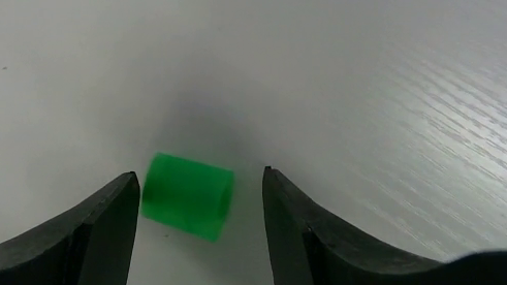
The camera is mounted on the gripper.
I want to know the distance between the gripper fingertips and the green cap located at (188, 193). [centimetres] 0.8 centimetres.
